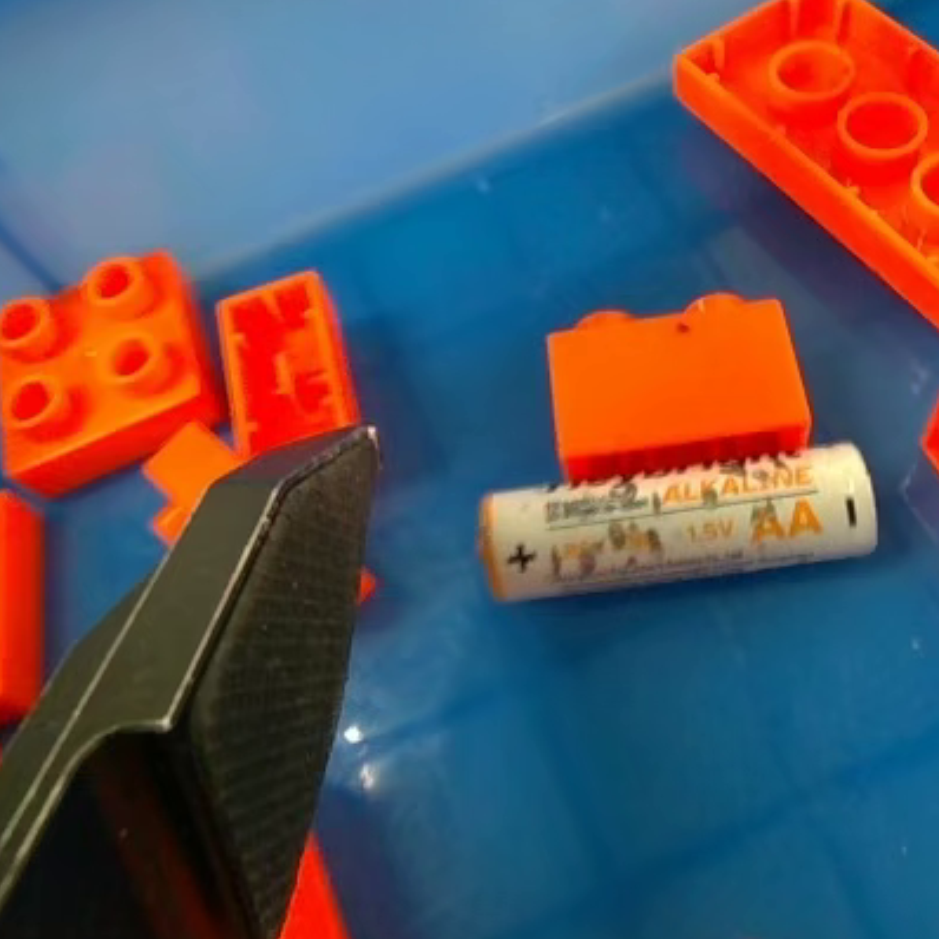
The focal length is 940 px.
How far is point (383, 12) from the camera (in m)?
0.154
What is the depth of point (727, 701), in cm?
12.8
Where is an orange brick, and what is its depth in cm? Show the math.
Location: (680, 383)
Endpoints: (552, 402), (797, 365)
Size in pixels = sqrt((797 - 552)**2 + (402 - 365)**2) = 248 px
Actual size ~ 3.5 cm
Depth = focal length * actual size / size in pixels = 940 * 3.5 / 248 = 13.3 cm
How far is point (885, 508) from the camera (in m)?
0.138
